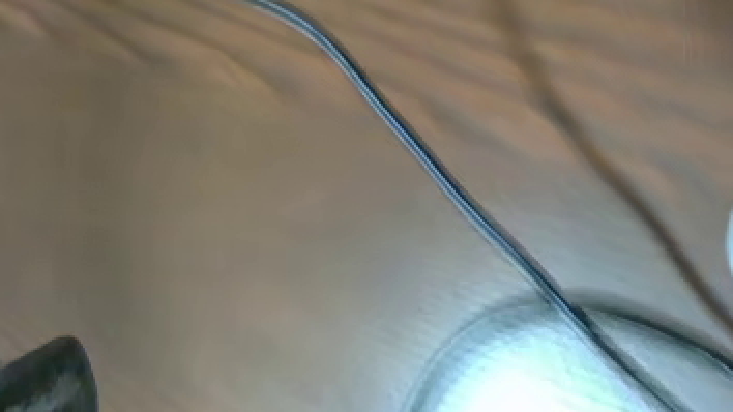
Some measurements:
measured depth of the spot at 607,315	238 mm
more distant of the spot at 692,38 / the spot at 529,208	The spot at 529,208
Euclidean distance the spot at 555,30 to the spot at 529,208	67 mm
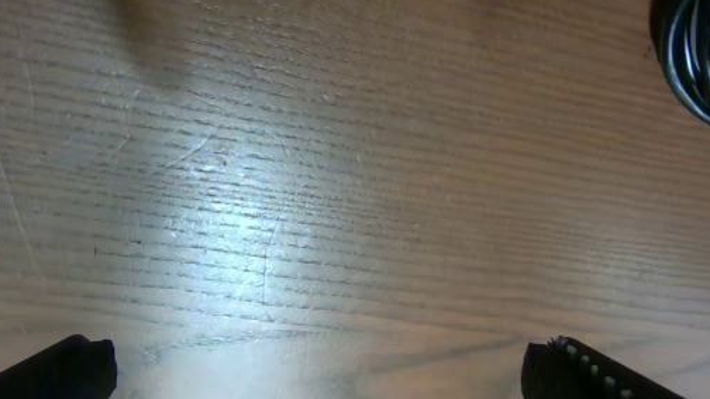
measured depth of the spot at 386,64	148 mm
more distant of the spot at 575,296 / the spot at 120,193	The spot at 575,296
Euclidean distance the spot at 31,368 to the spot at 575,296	231 mm
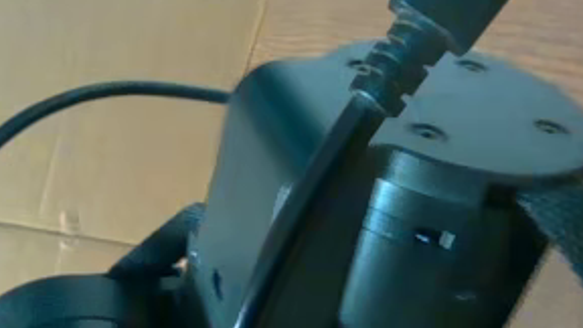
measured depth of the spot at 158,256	172 mm
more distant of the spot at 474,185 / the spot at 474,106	The spot at 474,106
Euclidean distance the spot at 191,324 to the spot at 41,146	702 mm
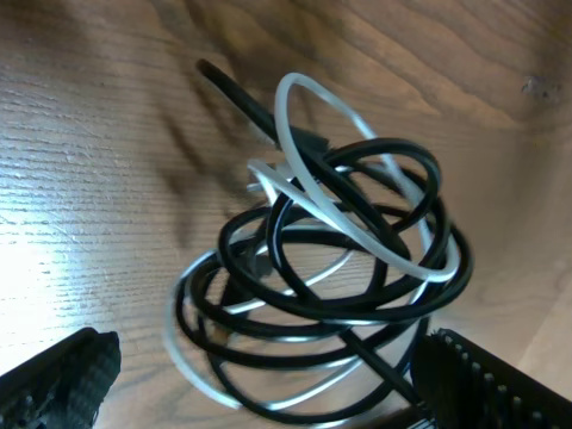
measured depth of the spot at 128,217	176 mm
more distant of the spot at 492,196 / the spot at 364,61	The spot at 492,196
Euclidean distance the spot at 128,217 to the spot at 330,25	137 mm
